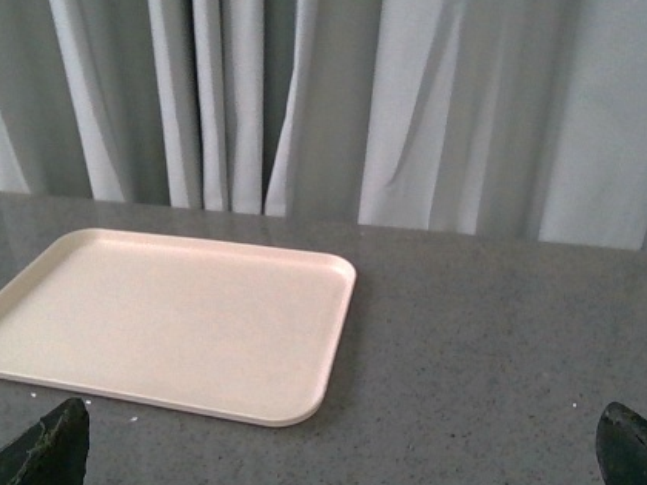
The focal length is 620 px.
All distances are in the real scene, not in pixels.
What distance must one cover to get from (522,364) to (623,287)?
0.563 feet

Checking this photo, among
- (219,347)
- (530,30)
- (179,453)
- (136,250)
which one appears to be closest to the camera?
(179,453)

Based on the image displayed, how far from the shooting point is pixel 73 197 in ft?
2.510

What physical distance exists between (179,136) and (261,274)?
0.191 m

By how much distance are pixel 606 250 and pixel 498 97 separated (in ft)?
0.664

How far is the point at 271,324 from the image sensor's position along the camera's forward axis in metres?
0.522

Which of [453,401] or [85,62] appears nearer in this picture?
[453,401]

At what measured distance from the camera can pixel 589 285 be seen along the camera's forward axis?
58.8cm

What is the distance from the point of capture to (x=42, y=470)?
78 mm

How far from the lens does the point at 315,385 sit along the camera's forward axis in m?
0.452

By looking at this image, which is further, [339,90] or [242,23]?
[339,90]

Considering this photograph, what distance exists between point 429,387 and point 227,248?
26.4 centimetres

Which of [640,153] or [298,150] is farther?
[298,150]

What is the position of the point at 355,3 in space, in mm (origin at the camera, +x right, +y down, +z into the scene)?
(29, -224, 593)

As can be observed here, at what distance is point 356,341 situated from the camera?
50.2cm

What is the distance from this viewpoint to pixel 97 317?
0.523 metres

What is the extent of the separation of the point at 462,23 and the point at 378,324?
267 mm

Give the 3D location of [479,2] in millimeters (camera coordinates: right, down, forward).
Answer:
(131, -202, 536)

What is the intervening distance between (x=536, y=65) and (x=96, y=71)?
0.445 meters

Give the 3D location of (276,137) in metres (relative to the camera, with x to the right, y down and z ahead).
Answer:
(-0.052, -0.113, 0.676)

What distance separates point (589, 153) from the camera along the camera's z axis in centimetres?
59.6

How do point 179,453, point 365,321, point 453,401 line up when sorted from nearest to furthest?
point 179,453, point 453,401, point 365,321

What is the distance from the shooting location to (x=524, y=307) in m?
0.553
